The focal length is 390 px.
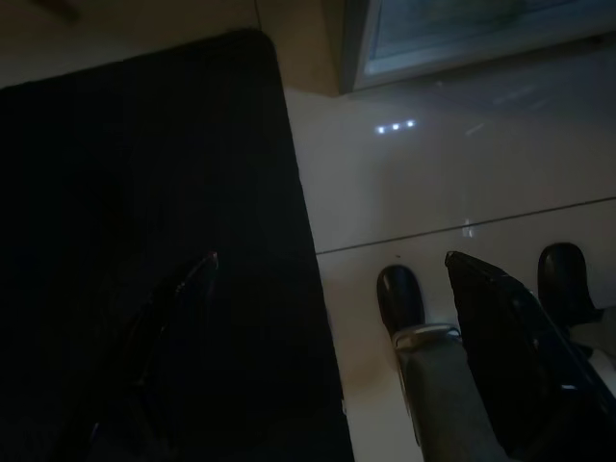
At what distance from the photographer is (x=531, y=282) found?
1.940ft

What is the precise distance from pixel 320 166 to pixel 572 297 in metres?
0.41

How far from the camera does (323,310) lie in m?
0.62

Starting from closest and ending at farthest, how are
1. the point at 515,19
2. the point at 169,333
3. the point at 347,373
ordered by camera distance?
the point at 169,333 < the point at 515,19 < the point at 347,373

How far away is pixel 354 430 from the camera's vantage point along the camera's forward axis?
610 millimetres

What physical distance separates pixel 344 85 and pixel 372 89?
0.207 feet

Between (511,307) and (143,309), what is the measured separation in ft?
0.25

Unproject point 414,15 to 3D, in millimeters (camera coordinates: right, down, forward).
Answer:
(113, -234, 427)

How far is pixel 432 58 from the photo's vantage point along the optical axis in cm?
52.6

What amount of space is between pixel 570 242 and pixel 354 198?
1.085 ft

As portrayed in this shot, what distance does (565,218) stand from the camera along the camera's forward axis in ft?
1.94

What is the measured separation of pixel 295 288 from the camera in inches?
24.45

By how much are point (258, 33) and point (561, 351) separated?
26.35 inches

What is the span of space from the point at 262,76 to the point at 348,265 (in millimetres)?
332

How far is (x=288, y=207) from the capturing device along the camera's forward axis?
24.60 inches

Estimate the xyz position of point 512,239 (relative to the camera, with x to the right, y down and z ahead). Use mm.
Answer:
(306, 15, 595)

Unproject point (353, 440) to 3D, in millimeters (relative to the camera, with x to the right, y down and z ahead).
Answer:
(66, 329, 609)

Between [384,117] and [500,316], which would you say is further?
[384,117]

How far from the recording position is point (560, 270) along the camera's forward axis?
22.35 inches

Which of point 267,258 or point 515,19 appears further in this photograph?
point 267,258

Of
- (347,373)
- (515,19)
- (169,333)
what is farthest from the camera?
(347,373)

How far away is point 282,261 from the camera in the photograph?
62.3 cm

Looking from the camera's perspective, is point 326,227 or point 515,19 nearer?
point 515,19
